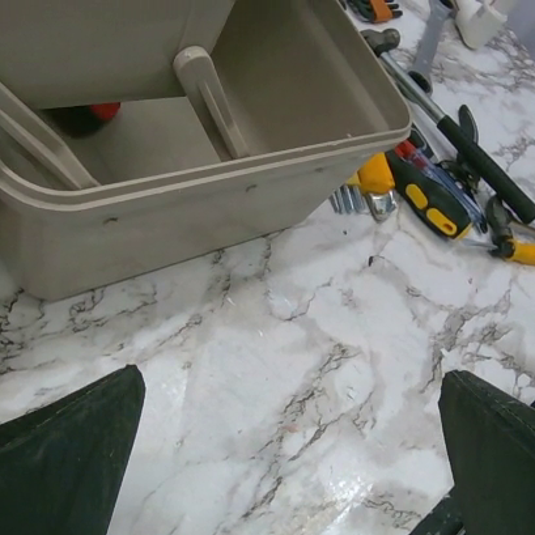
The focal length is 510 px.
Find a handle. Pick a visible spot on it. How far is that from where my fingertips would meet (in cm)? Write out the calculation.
Where the fingertips would meet: at (292, 385), depth ≈ 14.9 cm
Handle: at (475, 156), depth ≈ 47.2 cm
Ahead = object depth - fingertip depth = 47.2 - 14.9 = 32.3 cm
Right of the fingertips ≈ 15.5 cm
Down from the fingertips ≈ -17.0 cm
Distance = √(ahead² + right² + down²) = √(32.3² + 15.5² + (-17.0)²) = 39.7 cm
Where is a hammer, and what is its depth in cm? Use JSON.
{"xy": [446, 123], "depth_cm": 47.6}
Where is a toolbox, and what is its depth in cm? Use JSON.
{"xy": [315, 105], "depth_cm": 32.3}
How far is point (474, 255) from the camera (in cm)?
44.6
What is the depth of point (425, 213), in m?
0.423
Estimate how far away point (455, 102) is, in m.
0.547
